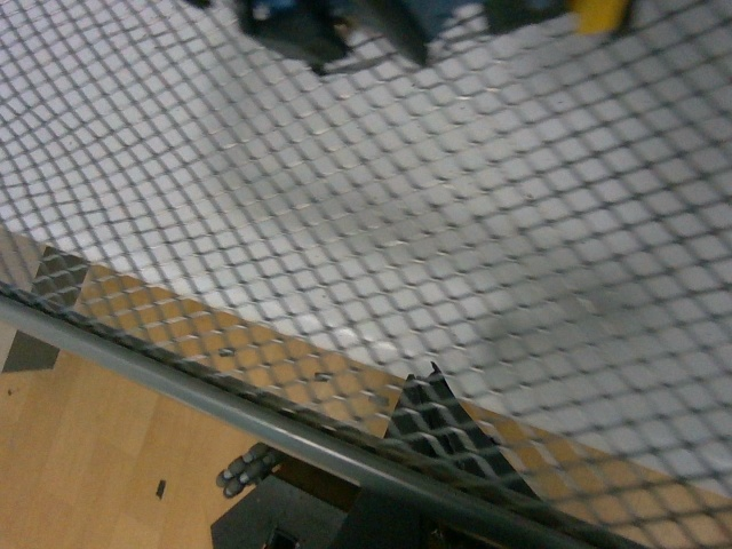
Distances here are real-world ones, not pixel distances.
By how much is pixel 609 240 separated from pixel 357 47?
0.105 metres

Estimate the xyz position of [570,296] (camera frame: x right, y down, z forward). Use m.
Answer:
(0.060, 0.005, 0.134)

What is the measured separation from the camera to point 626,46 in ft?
0.440

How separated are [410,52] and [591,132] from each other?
6.4 cm

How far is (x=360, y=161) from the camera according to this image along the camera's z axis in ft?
0.510

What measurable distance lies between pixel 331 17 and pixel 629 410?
12.9 cm

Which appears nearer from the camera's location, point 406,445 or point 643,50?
point 406,445

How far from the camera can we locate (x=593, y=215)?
13.4cm

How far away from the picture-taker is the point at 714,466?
0.120 meters

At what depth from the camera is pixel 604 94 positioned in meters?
0.135

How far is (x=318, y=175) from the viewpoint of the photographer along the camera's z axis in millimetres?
160

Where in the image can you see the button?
(343, 22)

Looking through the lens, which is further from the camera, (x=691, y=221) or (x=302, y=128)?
(x=302, y=128)

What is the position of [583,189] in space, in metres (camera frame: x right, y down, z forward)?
(0.065, -0.027, 0.135)

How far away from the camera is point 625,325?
0.129 m

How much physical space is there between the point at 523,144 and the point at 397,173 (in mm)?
40

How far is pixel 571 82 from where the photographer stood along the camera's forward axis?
0.452ft
